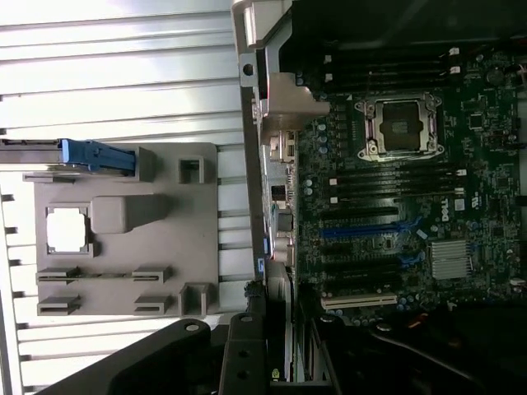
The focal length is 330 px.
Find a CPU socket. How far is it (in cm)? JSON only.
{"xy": [401, 121], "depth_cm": 37.1}
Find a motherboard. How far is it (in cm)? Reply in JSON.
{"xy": [407, 185], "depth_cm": 37.6}
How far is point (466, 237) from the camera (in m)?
0.382
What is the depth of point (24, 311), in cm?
39.8
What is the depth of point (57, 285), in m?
0.364
